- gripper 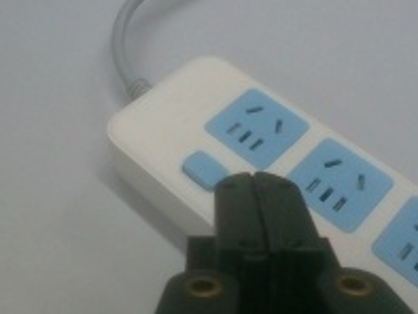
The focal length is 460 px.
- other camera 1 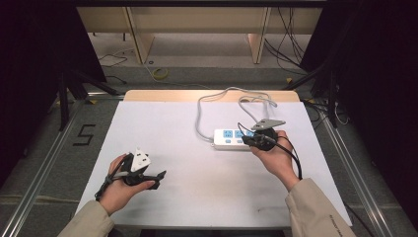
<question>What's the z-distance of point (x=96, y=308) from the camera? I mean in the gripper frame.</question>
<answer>18.3 centimeters</answer>
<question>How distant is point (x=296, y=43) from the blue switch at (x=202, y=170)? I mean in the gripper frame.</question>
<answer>13.1 centimeters</answer>
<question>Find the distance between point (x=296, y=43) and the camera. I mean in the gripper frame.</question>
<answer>27.9 centimeters</answer>
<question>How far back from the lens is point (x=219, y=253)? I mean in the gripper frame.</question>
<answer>8.3 centimeters</answer>
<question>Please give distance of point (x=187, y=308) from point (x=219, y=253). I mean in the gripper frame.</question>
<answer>1.8 centimeters</answer>
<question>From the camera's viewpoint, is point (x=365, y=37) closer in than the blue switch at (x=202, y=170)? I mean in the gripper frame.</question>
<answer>Nope</answer>
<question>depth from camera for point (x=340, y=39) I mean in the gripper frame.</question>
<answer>28.3 centimeters</answer>
